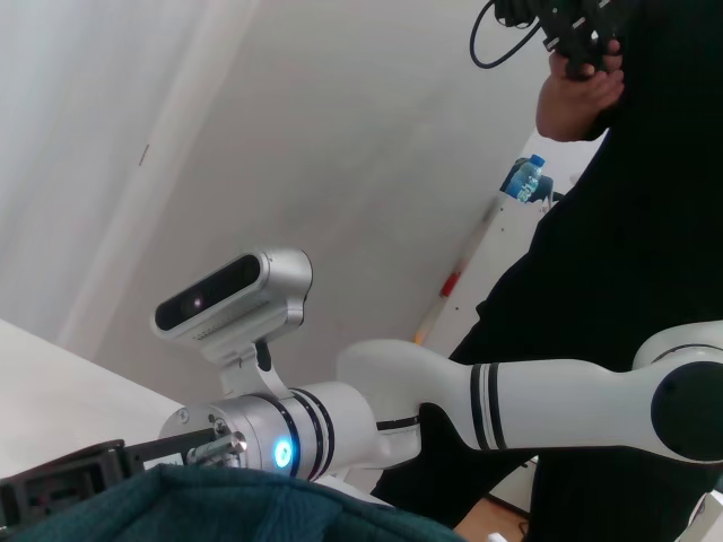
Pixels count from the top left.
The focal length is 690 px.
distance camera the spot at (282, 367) I'd say 68.0 in.
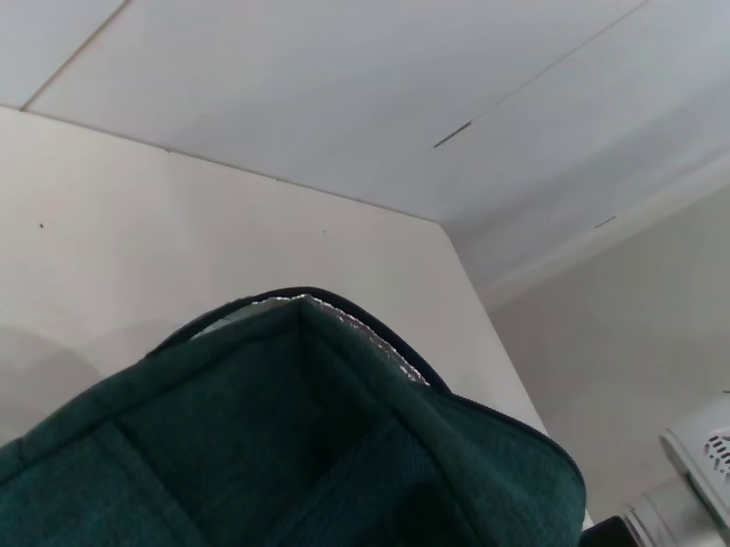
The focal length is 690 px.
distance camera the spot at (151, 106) I'd say 17.9 in.
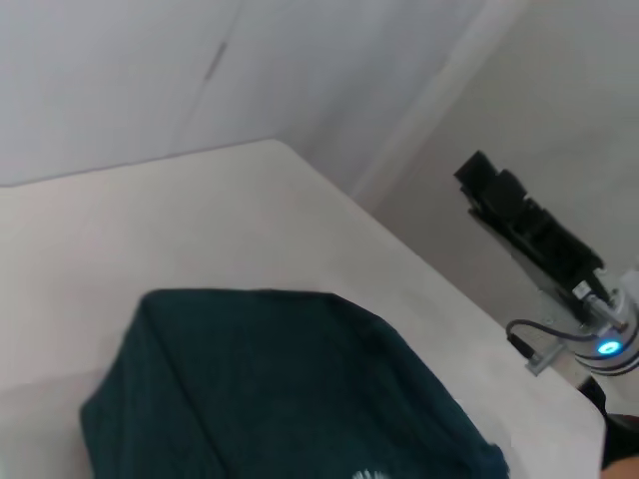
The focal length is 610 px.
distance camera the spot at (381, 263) I'd say 30.4 in.
